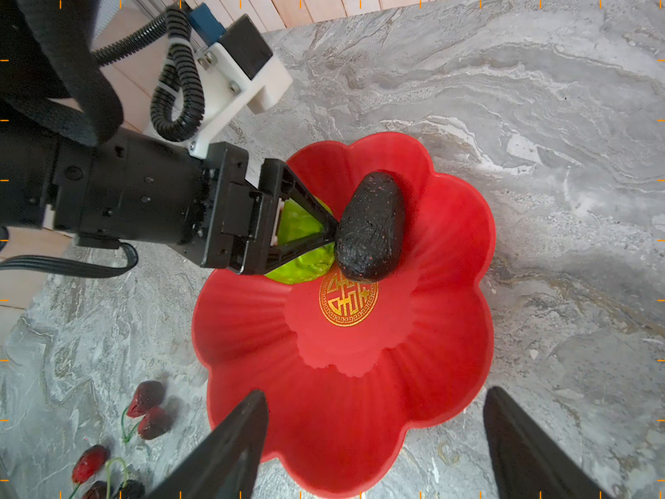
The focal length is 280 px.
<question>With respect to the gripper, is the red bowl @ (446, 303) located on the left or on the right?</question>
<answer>right</answer>
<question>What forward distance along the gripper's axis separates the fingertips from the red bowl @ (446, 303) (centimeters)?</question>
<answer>10 centimetres</answer>
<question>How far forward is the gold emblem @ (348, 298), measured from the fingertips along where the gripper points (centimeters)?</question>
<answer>14 centimetres</answer>
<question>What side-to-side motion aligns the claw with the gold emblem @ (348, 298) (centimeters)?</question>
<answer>2 centimetres left</answer>
